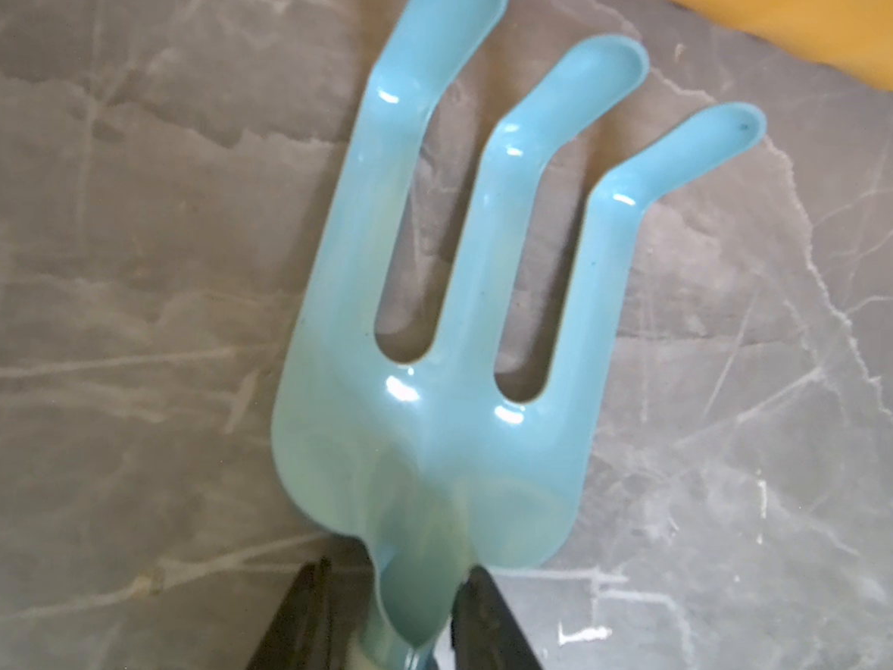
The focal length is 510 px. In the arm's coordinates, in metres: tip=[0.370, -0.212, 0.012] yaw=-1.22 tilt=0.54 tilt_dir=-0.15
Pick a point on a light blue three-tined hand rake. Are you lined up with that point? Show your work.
Light blue three-tined hand rake: pixel (418, 464)
Spot straight below the gripper: (385, 593)
Error right in the picture ~ 0.007 m
Error up in the picture ~ 0.022 m
Picture right, in the arm's axes = (cos(yaw), sin(yaw)) = (cos(-1.22), sin(-1.22)) = (0.344, -0.939)
Picture up, in the arm's axes = (-sin(yaw), cos(yaw)) = (0.939, 0.344)
Move = error right * picture right + error up * picture up = 0.007 * (0.344, -0.939) + 0.022 * (0.939, 0.344) = (0.023, 0.001) m
Target = tip + move = (0.370, -0.212) + (0.023, 0.001) = (0.393, -0.211) m
Distance to move = sqrt(0.023**2 + 0.001**2) = 0.023 m
Lined up (within 0.02 m)? 0.023 >= 0.02, so no
